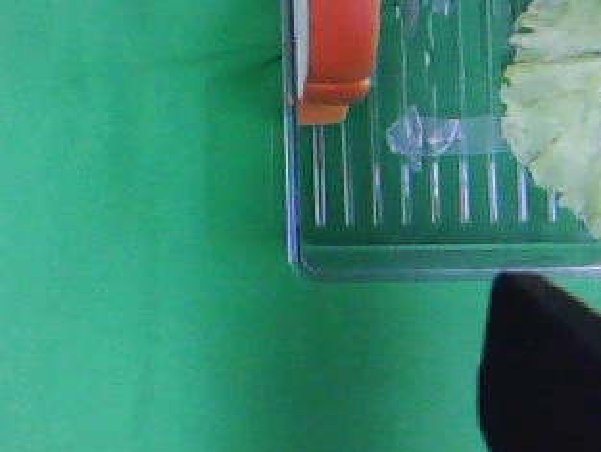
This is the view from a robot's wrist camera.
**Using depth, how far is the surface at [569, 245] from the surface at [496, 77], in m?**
about 0.069 m

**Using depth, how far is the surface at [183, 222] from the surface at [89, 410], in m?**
about 0.078 m

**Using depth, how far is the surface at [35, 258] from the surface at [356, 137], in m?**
about 0.131 m

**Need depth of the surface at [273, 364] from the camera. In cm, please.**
about 37.0 cm

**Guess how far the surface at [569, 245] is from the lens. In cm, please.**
about 38.2 cm

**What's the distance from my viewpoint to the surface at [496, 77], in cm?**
about 37.4 cm

